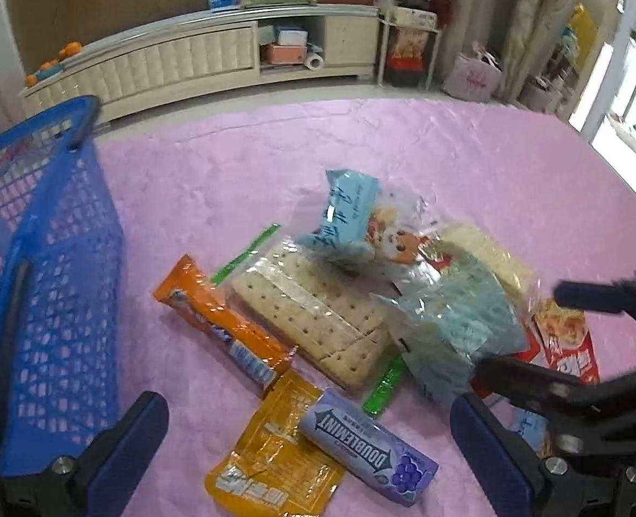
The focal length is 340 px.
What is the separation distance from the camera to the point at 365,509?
135mm

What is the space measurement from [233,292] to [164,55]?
1.372 metres

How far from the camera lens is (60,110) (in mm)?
173

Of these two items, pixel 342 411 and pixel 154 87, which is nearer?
pixel 342 411

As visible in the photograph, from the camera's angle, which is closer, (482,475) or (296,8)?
(482,475)

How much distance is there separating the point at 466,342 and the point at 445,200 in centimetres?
18.7

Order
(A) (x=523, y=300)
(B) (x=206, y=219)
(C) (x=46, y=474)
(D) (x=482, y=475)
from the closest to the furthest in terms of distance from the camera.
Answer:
(C) (x=46, y=474) < (D) (x=482, y=475) < (A) (x=523, y=300) < (B) (x=206, y=219)

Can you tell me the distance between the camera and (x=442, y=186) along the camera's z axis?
1.034 feet

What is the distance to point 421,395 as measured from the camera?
0.171 meters

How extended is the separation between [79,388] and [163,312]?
92 millimetres

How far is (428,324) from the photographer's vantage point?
155mm

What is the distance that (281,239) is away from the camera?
215 mm

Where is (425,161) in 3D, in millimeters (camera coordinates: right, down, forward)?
(116, -107, 340)

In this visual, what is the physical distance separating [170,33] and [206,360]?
1382 millimetres

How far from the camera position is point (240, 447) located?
0.141 m

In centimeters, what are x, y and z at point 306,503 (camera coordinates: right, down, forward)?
(-0.5, 11.6, 12.8)

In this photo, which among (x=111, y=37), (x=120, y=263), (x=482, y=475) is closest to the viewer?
(x=482, y=475)

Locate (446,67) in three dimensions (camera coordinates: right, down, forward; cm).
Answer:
(66.3, -100.7, 143.7)

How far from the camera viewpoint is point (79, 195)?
14.5 centimetres

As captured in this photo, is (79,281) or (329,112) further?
(329,112)

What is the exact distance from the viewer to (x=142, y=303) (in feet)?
0.704

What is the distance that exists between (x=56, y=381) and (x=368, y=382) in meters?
0.155

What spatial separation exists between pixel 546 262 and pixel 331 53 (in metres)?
1.440
